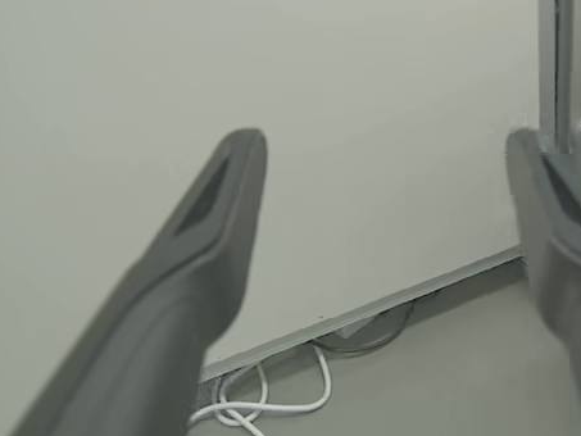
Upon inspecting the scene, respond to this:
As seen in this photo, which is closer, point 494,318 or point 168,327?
point 168,327

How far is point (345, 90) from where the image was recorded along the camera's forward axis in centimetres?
67.4

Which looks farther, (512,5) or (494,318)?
(494,318)

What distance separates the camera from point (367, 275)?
79.8cm

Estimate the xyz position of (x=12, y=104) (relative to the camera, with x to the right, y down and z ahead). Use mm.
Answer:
(-245, -103, 598)

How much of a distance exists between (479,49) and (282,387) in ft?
1.59

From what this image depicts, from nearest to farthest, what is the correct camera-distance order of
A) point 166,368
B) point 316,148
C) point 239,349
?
point 166,368
point 316,148
point 239,349

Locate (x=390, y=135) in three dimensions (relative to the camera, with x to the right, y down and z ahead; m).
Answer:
(0.116, -0.094, 0.715)

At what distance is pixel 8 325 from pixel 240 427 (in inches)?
11.11

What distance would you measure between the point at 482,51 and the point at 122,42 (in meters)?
0.40

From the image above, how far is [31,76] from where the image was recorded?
0.59 meters

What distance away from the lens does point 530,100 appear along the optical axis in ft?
2.46

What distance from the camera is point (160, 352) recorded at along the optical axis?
77mm

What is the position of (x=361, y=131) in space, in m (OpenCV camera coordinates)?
(0.080, -0.097, 0.703)

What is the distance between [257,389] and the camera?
847 mm

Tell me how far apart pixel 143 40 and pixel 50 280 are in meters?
0.26

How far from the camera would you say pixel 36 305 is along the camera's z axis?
69.7 cm

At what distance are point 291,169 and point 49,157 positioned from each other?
23.6 centimetres

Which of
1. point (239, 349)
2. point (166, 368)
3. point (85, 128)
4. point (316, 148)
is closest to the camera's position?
point (166, 368)

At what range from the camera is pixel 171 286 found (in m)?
0.08

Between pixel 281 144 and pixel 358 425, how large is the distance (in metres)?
0.34

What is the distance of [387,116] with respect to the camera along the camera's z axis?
703 mm

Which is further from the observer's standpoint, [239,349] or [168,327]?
[239,349]
